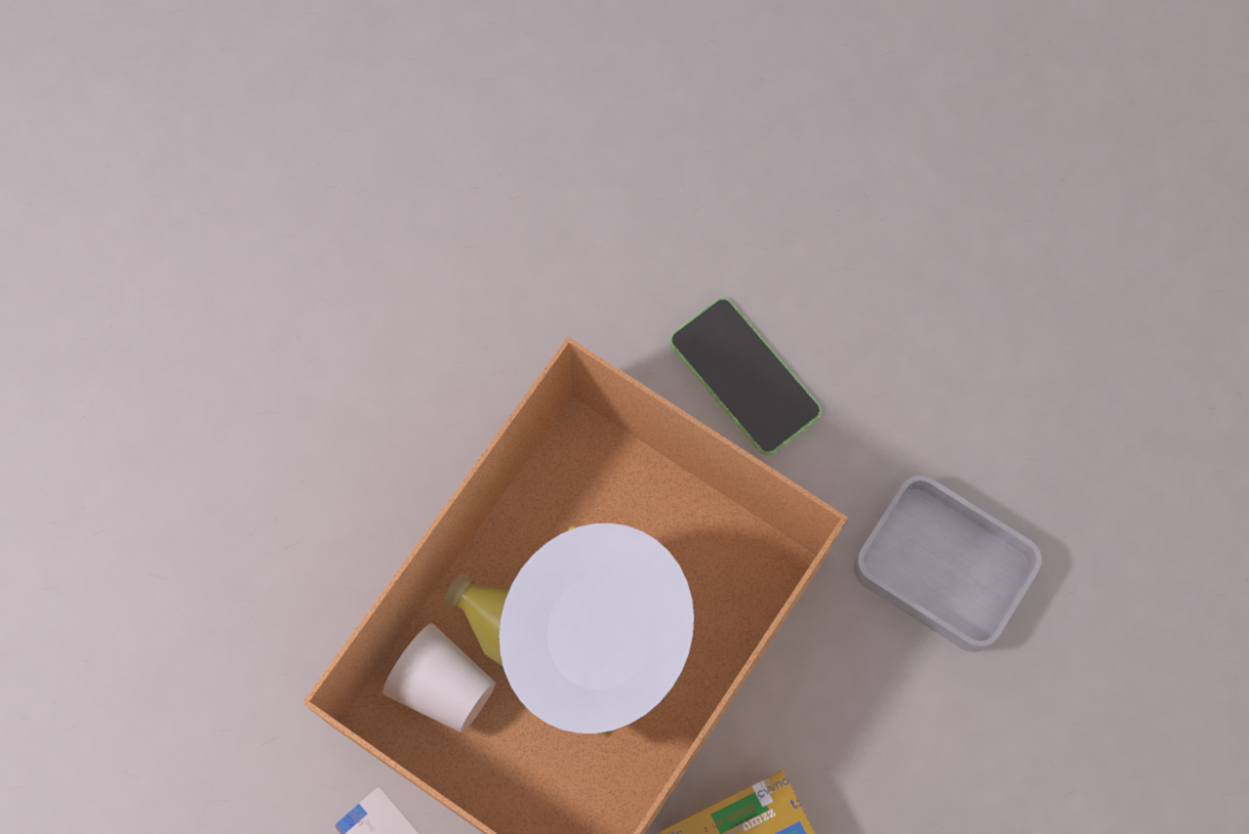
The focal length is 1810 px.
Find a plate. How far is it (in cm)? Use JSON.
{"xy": [596, 628], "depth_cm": 160.9}
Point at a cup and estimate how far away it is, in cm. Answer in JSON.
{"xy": [439, 681], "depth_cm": 164.7}
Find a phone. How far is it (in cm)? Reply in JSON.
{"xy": [745, 376], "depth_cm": 180.2}
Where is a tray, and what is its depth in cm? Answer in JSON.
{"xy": [947, 563], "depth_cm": 175.5}
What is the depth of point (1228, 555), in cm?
176.2
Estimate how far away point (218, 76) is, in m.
1.90
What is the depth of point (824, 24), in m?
1.92
